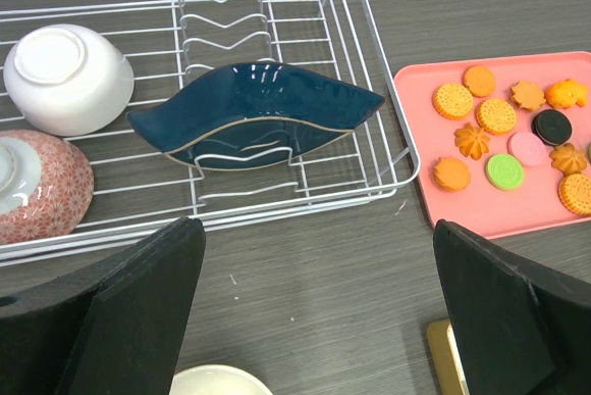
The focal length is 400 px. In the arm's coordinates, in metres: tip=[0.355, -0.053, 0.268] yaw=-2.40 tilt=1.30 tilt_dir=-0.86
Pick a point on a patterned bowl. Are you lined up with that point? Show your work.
Patterned bowl: at (46, 173)
Spot straight below the gripper: (290, 307)
Error right in the image: about -0.207 m
Error up in the image: about 0.095 m
Image right, in the arm's axes = (cos(yaw), sin(yaw)) = (cos(-2.40), sin(-2.40)) = (-0.737, -0.675)
Image up, in the arm's axes = (-sin(yaw), cos(yaw)) = (0.675, -0.737)
Move = error right * image right + error up * image up = -0.207 * (-0.737, -0.675) + 0.095 * (0.675, -0.737) = (0.217, 0.070) m
New position = tip + move = (0.355, -0.053) + (0.217, 0.070) = (0.572, 0.017) m
Length of the move = sqrt(0.217^2 + 0.070^2) = 0.228 m
Lined up (within 0.02 m)? 0.228 >= 0.02, so no
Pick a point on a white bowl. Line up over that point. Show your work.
White bowl: at (68, 80)
Spot straight below the gripper: (290, 307)
Error right in the image: about -0.202 m
Error up in the image: about 0.175 m
Image right, in the arm's axes = (cos(yaw), sin(yaw)) = (cos(-2.40), sin(-2.40)) = (-0.737, -0.675)
Image up, in the arm's axes = (-sin(yaw), cos(yaw)) = (0.675, -0.737)
Move = error right * image right + error up * image up = -0.202 * (-0.737, -0.675) + 0.175 * (0.675, -0.737) = (0.267, 0.007) m
New position = tip + move = (0.355, -0.053) + (0.267, 0.007) = (0.622, -0.046) m
Length of the move = sqrt(0.267^2 + 0.007^2) = 0.267 m
Already lined up (within 0.02 m)? 0.267 >= 0.02, so no
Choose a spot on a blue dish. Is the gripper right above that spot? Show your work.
Blue dish: at (243, 110)
Spot straight below the gripper: (290, 307)
Error right in the image: about -0.044 m
Error up in the image: about 0.122 m
Image right, in the arm's axes = (cos(yaw), sin(yaw)) = (cos(-2.40), sin(-2.40)) = (-0.737, -0.675)
Image up, in the arm's axes = (-sin(yaw), cos(yaw)) = (0.675, -0.737)
Move = error right * image right + error up * image up = -0.044 * (-0.737, -0.675) + 0.122 * (0.675, -0.737) = (0.115, -0.060) m
New position = tip + move = (0.355, -0.053) + (0.115, -0.060) = (0.470, -0.113) m
Length of the move = sqrt(0.115^2 + (-0.060)^2) = 0.130 m
Lined up (within 0.02 m)? 0.130 >= 0.02, so no
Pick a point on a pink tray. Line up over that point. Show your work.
Pink tray: at (487, 210)
Spot straight below the gripper: (290, 307)
Error right in the image: about 0.211 m
Error up in the image: about 0.102 m
Image right, in the arm's axes = (cos(yaw), sin(yaw)) = (cos(-2.40), sin(-2.40)) = (-0.737, -0.675)
Image up, in the arm's axes = (-sin(yaw), cos(yaw)) = (0.675, -0.737)
Move = error right * image right + error up * image up = 0.211 * (-0.737, -0.675) + 0.102 * (0.675, -0.737) = (-0.087, -0.218) m
New position = tip + move = (0.355, -0.053) + (-0.087, -0.218) = (0.268, -0.271) m
Length of the move = sqrt((-0.087)^2 + (-0.218)^2) = 0.235 m
Already lined up (within 0.02 m)? 0.235 >= 0.02, so no
